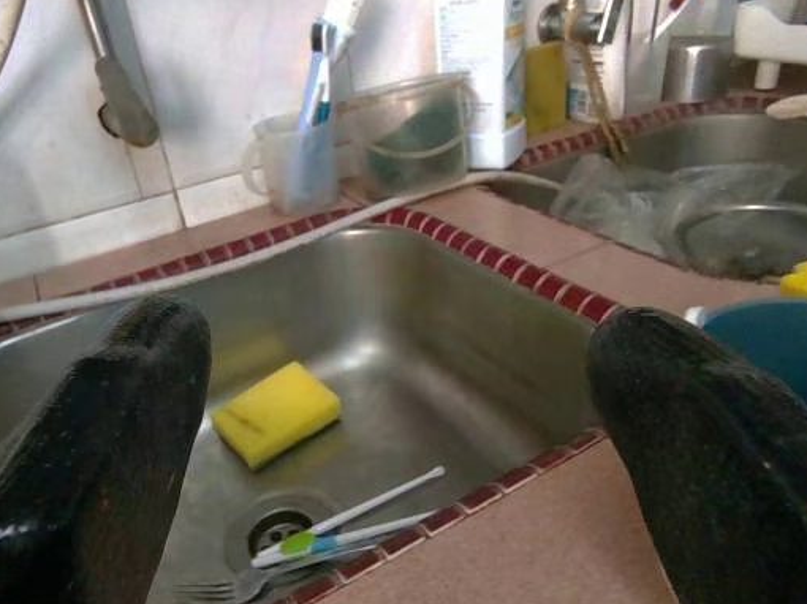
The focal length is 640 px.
Prompt: What would a ruler say the yellow rectangular sponge is, lengthwise (mm)? Answer in JSON.
Response: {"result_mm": 96}

Prompt: How long would a straight line from the white toothbrush to the fork be (mm)? Answer in JSON.
Response: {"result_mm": 108}

Prompt: Which one's further back, the yellow rectangular sponge or the fork? Answer in JSON.
Response: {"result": "yellow rectangular sponge"}

